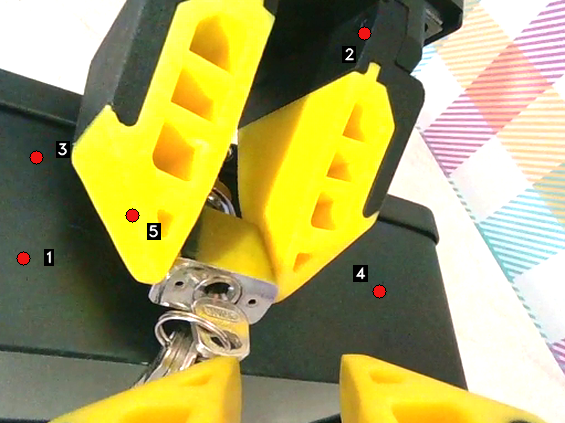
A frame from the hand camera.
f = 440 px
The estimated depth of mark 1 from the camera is 11.3 centimeters.
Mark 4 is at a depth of 17.1 centimeters.
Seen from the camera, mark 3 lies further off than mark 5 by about 4.2 centimeters.
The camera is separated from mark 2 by 10.8 centimeters.
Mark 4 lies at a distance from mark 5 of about 11.2 centimeters.
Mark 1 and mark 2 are 10.5 centimeters apart.
